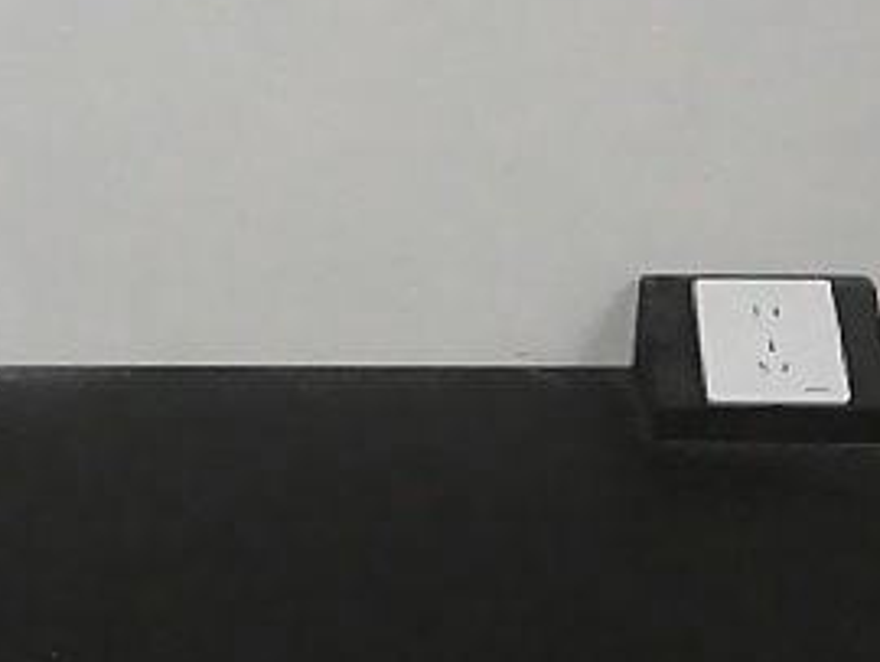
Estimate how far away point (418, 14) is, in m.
0.95
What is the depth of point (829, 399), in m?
0.96
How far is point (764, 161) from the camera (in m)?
0.99
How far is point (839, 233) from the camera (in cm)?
100.7
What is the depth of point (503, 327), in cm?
104.0
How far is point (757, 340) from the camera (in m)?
0.97
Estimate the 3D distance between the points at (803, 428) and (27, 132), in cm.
50.3
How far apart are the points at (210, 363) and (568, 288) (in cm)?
23.9
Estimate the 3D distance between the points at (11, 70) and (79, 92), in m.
0.04
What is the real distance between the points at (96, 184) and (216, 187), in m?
0.07
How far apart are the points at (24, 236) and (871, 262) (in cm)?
53.7
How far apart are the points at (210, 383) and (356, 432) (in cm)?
10.8
